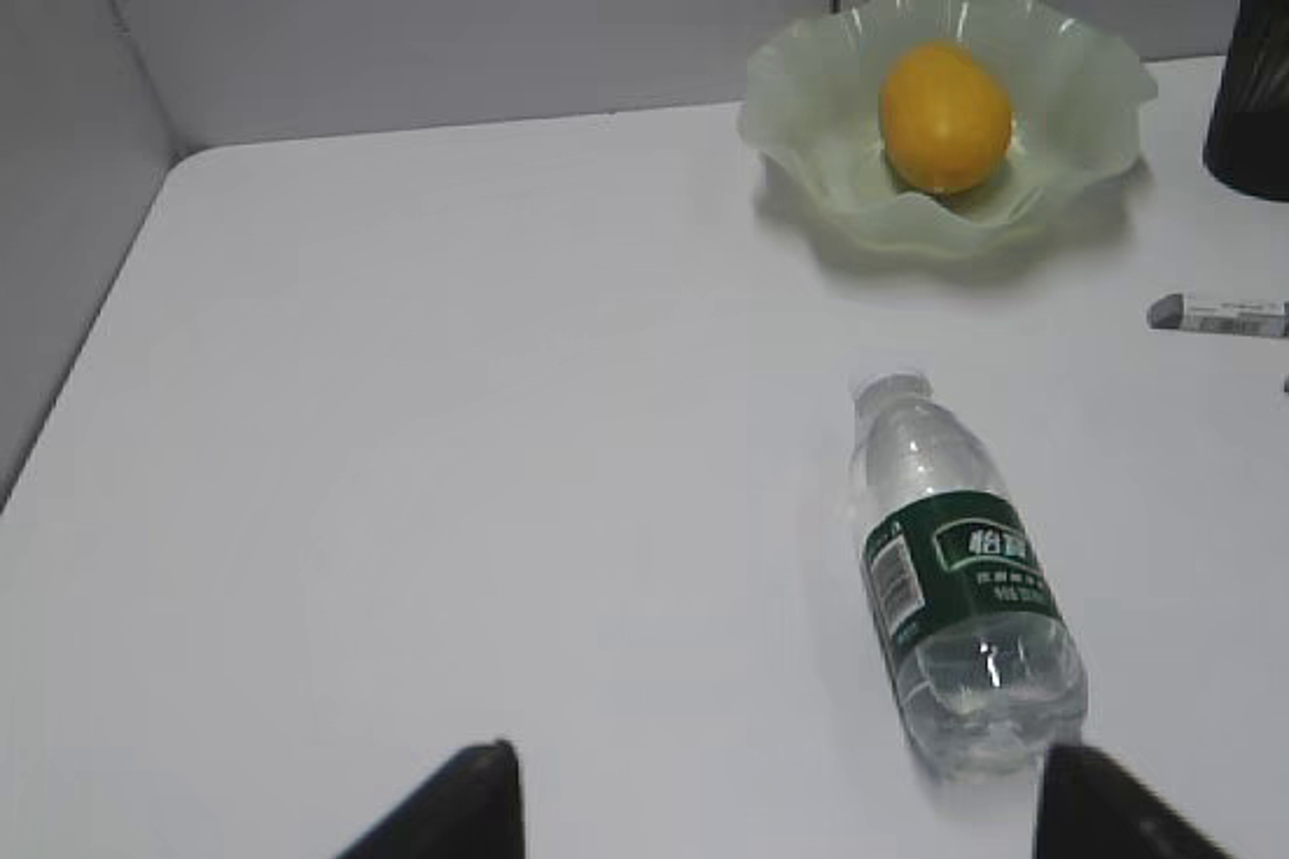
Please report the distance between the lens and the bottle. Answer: 36.5 cm
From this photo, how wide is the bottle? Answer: 5.8 cm
